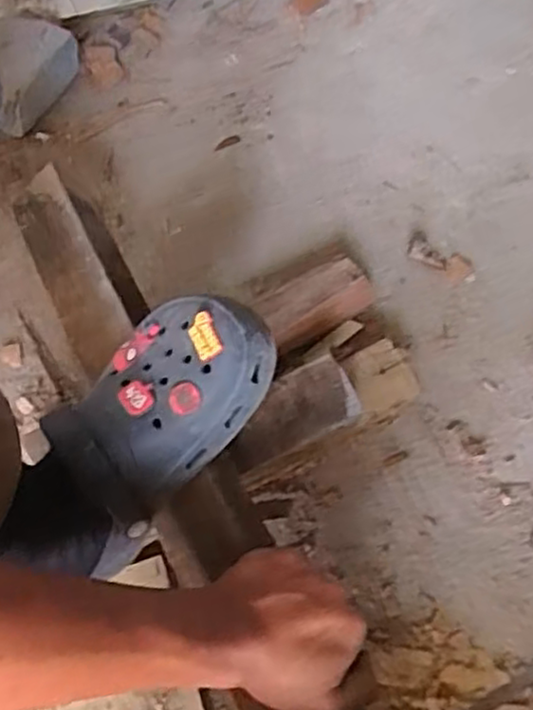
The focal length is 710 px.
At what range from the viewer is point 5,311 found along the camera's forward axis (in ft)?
2.347

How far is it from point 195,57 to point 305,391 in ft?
1.704

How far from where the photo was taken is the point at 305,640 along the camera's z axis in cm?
45.5

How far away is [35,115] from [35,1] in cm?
23.5

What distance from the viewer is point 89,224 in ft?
2.053

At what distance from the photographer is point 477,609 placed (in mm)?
632

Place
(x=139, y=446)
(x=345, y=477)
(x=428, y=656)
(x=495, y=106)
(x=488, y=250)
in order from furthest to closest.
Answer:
(x=495, y=106), (x=488, y=250), (x=345, y=477), (x=428, y=656), (x=139, y=446)

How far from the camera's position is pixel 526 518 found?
0.668 metres

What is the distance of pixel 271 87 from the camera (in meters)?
0.875

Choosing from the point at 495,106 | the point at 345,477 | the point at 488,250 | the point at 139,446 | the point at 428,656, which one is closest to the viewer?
the point at 139,446

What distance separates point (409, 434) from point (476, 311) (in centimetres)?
16.1

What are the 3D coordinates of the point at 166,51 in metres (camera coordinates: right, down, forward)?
(-0.132, -0.402, 0.905)

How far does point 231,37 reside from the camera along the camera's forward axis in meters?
0.909

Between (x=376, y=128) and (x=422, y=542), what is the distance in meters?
0.485

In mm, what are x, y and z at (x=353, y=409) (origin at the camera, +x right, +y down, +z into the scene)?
(72, 45, 621)

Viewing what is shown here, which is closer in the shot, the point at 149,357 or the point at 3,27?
the point at 149,357

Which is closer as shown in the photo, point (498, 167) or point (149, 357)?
point (149, 357)

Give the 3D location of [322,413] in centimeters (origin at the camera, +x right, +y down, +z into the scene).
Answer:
(4.6, 4.8, 61.3)

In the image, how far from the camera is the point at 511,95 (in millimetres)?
893

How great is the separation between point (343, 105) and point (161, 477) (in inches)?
22.84

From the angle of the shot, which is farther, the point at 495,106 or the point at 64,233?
the point at 495,106

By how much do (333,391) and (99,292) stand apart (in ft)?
0.715

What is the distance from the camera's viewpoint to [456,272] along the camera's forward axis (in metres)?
0.778
